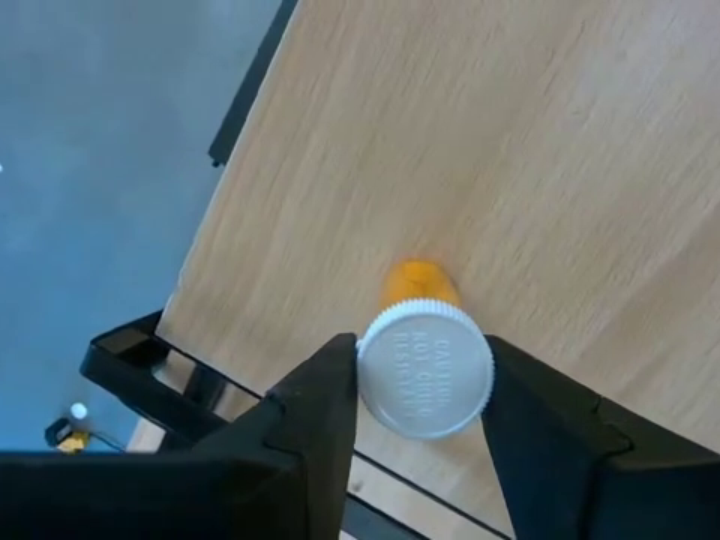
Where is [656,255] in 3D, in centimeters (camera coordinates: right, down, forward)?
(8.2, -0.4, 13.0)

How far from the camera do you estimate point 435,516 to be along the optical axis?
0.541 feet

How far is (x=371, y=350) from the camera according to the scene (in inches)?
3.46

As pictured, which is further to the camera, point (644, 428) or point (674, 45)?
point (674, 45)

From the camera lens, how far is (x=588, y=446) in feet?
0.200

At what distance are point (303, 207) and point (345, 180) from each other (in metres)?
0.015

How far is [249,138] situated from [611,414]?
12.4 cm

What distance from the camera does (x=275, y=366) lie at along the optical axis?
159mm

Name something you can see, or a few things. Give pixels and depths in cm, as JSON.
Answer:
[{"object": "orange medicine bottle", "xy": [419, 281], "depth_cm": 13.5}, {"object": "white cap", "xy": [423, 369], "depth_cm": 8.7}]

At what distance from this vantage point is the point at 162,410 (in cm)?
13.9

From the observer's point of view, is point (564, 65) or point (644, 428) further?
point (564, 65)

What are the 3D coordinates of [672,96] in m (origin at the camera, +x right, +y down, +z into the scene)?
(0.082, -0.045, 0.123)

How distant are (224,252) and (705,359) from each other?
146 mm

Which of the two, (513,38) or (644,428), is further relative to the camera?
(513,38)

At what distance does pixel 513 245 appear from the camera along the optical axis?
0.449ft

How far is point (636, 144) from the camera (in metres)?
0.126

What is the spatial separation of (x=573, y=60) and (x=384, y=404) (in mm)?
103

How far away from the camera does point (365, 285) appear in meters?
0.148
